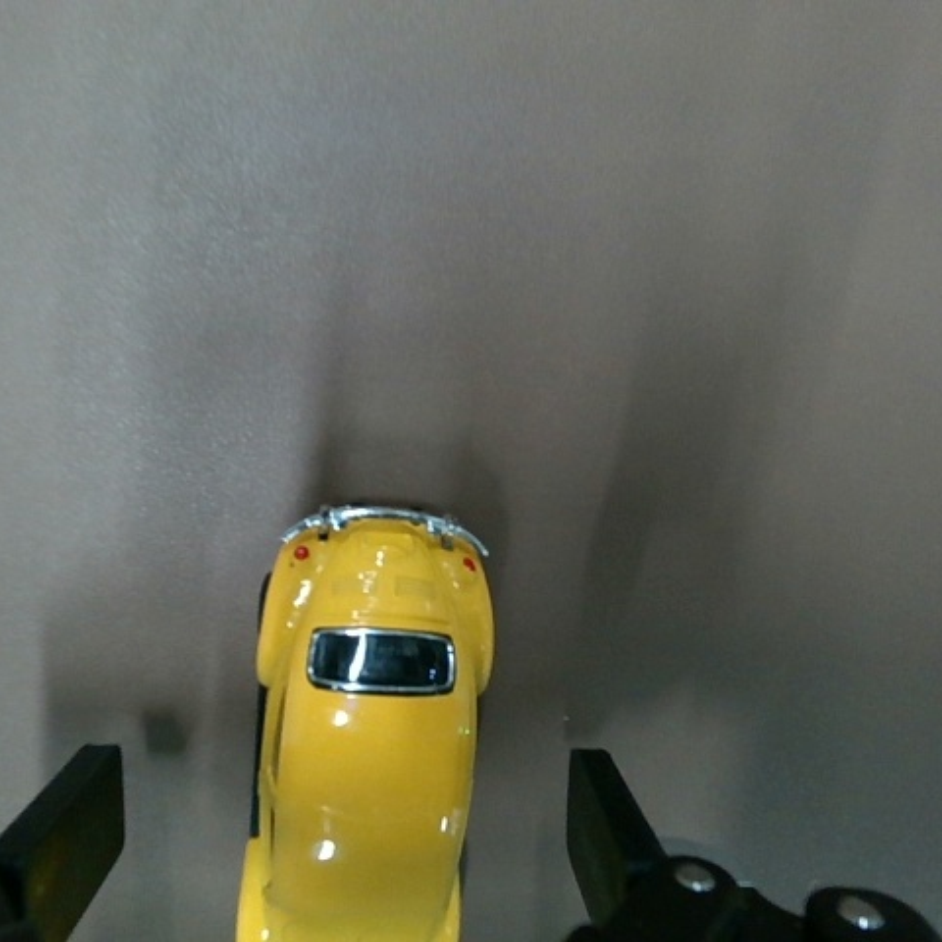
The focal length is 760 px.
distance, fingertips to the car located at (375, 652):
5.1 centimetres.
